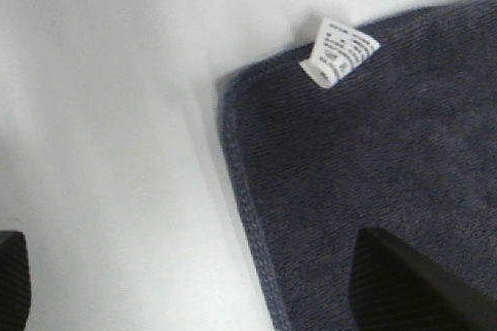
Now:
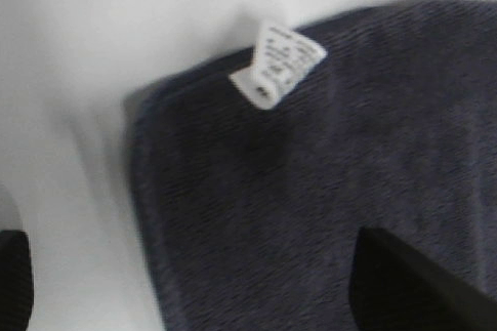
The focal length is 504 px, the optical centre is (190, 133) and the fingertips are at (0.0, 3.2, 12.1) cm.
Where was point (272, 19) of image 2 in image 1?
[332, 18]
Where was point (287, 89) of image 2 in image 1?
[342, 72]
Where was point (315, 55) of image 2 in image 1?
[368, 46]
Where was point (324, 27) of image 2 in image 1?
[383, 23]
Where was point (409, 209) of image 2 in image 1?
[477, 186]
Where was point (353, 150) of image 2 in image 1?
[416, 129]
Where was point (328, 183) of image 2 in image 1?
[394, 156]
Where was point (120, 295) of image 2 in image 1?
[218, 227]
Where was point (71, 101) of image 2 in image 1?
[177, 81]
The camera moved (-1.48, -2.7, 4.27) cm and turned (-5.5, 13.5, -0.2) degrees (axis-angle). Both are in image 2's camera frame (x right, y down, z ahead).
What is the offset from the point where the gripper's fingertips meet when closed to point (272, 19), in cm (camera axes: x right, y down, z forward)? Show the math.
Match in image 1: (332, 18)
Lens distortion: small
With the camera's turn undone = (332, 18) rotated by (5.5, -13.5, 0.2) degrees = (212, -29)
Disparity in x = 212 - 272 = -60 px
Pixels from centre = 212 - 190 = 22 px
Depth = (focal length × move right - pixels from centre × move ahead) / disparity = (504 × (-1.48) - 22 × 4.27) / (-60) = (-745.92 - 93.94) / (-60) = -839.86 / (-60) = 14.0 cm
Right of the camera = (x - centre x) × depth / focal length = (272 - 190) × 14.0 / 504 = 2.3 cm
Down from the camera = (y - centre y) × depth / focal length = (19 - 133) × 14.0 / 504 = -3.2 cm
Offset = (right, down, depth) - fingertips = (2.3, -3.2, 14.0) - (0.0, 3.2, 12.1) = (2.3, -6.4, 1.9) cm
Between the fingers? no
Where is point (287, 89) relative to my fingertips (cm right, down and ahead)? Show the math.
Match in image 1: (342, 72)
Lens distortion: small
With the camera's turn undone = (342, 72) rotated by (5.5, -13.5, 0.2) degrees = (220, 26)
Disparity in x = 220 - 287 = -67 px
Pixels from centre = 220 - 190 = 30 px
Depth = (focal length × move right - pixels from centre × move ahead) / disparity = (504 × (-1.48) - 30 × 4.27) / (-67) = (-745.92 - 128.1) / (-67) = -874.02 / (-67) = 13.0 cm
Right of the camera = (x - centre x) × depth / focal length = (287 - 190) × 13.0 / 504 = 2.5 cm
Down from the camera = (y - centre y) × depth / focal length = (89 - 133) × 13.0 / 504 = -1.1 cm
Offset = (right, down, depth) - fingertips = (2.5, -1.1, 13.0) - (0.0, 3.2, 12.1) = (2.5, -4.3, 0.9) cm
Between the fingers? no
